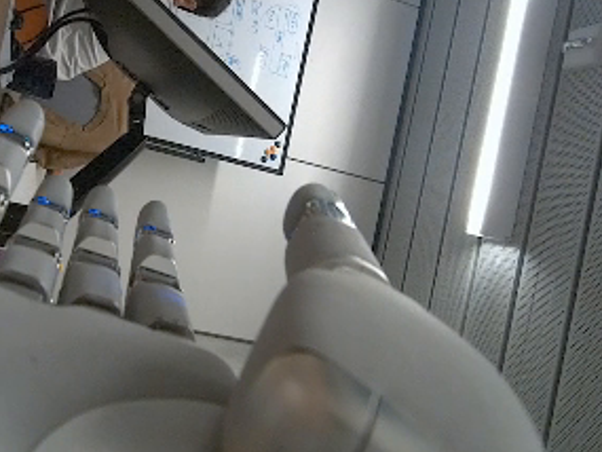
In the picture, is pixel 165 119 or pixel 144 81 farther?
pixel 165 119

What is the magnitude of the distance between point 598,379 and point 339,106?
1393mm

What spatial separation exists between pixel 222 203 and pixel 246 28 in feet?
2.44

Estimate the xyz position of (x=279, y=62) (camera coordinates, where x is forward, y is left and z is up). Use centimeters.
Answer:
(206.0, 10.5, 67.0)

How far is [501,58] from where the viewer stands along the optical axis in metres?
1.84

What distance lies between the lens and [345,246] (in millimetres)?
97

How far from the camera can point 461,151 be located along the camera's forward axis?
2.12 m

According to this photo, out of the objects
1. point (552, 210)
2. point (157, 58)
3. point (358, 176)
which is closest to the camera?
point (157, 58)

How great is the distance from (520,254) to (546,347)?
284 mm

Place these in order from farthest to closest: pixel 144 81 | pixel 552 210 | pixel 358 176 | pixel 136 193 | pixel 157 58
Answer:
pixel 358 176 > pixel 136 193 > pixel 552 210 > pixel 144 81 > pixel 157 58

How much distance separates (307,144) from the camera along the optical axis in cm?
234.2

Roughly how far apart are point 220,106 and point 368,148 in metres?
1.86

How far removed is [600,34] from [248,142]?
1.21 meters

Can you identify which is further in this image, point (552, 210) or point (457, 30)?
point (457, 30)

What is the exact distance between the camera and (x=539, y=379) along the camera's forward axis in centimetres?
169.3

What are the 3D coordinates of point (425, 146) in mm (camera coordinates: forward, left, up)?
(2314, -534, 342)

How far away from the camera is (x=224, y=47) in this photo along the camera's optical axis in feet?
6.42

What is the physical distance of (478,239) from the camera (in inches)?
77.69

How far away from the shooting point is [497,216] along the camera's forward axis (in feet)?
6.04

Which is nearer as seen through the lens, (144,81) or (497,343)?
(144,81)

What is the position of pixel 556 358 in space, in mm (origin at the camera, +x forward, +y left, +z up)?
(1654, -728, -357)

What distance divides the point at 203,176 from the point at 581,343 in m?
1.46

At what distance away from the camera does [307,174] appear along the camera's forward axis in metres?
2.36
